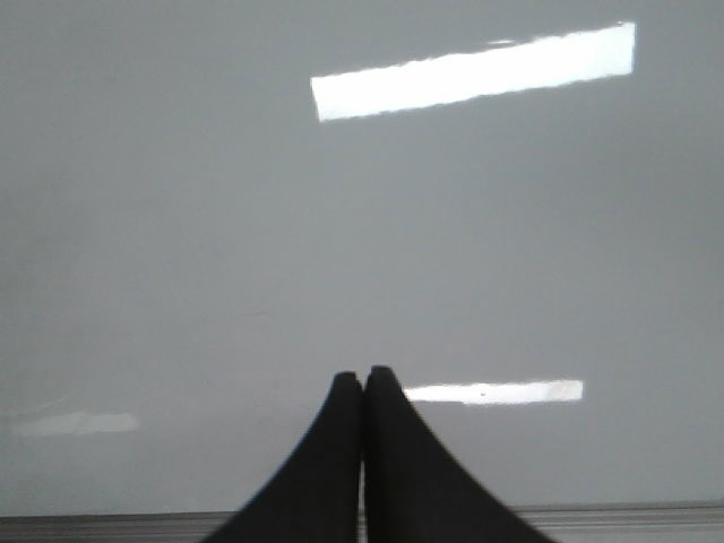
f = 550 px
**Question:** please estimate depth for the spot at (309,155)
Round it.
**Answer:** 11 inches

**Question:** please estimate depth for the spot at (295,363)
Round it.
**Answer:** 10 inches

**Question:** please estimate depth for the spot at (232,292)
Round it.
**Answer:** 11 inches

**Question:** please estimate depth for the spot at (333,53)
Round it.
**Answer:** 11 inches

